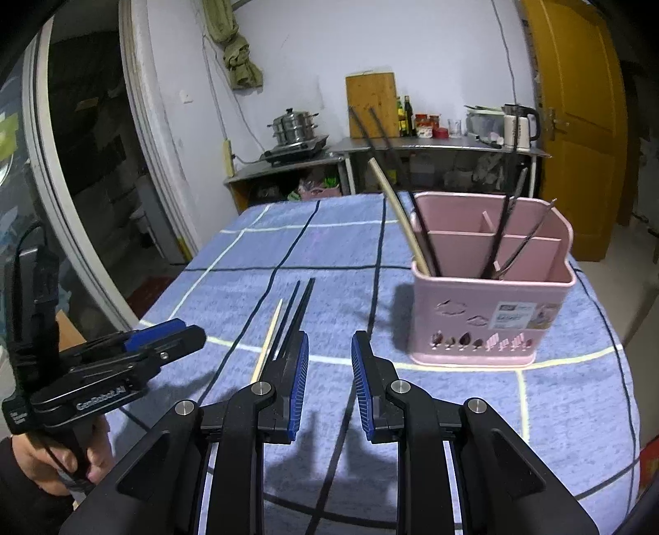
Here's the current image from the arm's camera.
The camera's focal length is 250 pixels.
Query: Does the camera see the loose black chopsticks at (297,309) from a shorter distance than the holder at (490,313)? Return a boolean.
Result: false
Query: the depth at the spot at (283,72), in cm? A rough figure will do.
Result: approximately 127 cm
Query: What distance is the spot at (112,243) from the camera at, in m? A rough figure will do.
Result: approximately 2.53 m
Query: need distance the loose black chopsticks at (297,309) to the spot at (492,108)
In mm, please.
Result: approximately 1525 mm
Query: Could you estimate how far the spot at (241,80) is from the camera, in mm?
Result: approximately 1245 mm
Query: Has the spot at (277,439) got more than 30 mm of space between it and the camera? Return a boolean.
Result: true
